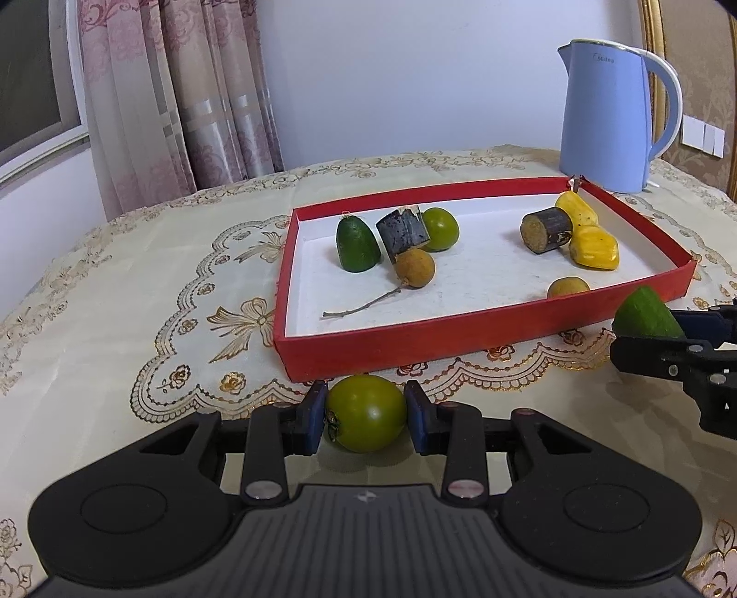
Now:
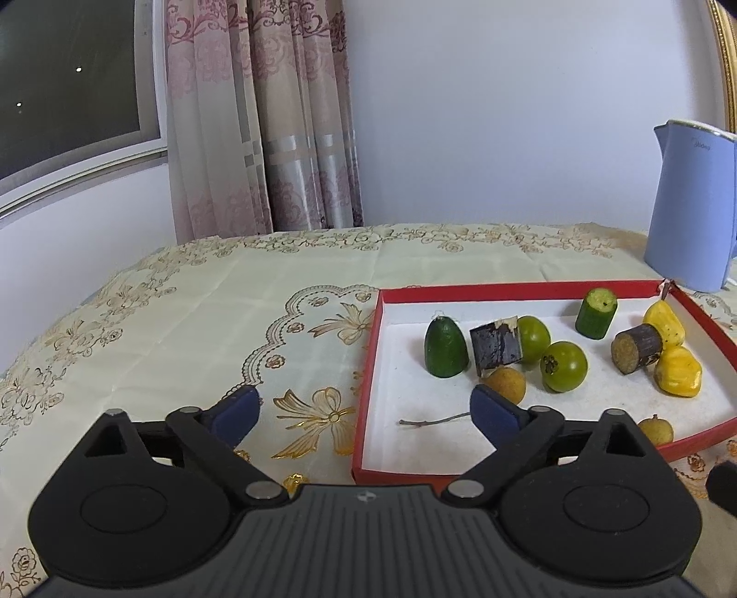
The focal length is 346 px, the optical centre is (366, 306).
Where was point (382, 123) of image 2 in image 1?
[295, 79]
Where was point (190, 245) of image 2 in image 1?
[120, 218]
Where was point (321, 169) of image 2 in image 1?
[238, 129]
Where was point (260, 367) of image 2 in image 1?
[193, 296]
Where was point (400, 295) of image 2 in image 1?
[312, 211]
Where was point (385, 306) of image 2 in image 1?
[300, 223]
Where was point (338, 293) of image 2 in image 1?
[259, 225]
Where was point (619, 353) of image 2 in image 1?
[528, 234]
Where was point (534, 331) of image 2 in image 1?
[441, 220]
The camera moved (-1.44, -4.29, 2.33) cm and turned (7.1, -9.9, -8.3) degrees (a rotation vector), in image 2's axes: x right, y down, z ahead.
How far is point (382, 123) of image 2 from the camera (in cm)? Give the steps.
Same point in image 1: (295, 79)
Lens distortion: too large to triangulate
Depth ≈ 114.2 cm
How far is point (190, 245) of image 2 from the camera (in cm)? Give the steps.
Same point in image 1: (120, 218)
Lens distortion: too large to triangulate
Depth ≈ 62.9 cm
